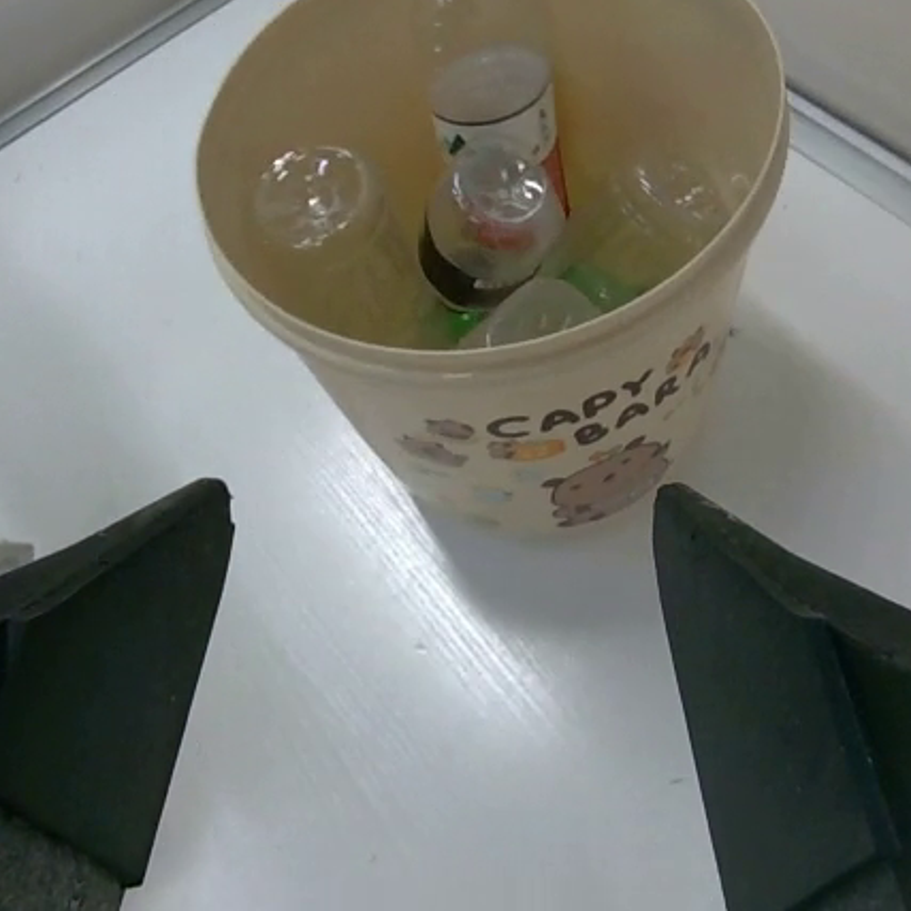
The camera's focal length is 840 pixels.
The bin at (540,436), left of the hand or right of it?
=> Right!
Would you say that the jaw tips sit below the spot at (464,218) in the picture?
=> Yes.
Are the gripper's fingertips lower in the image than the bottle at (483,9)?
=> Yes.
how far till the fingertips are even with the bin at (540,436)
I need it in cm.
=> Around 12.5 centimetres to go.
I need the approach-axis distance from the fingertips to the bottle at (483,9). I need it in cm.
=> 31.3 centimetres or so.
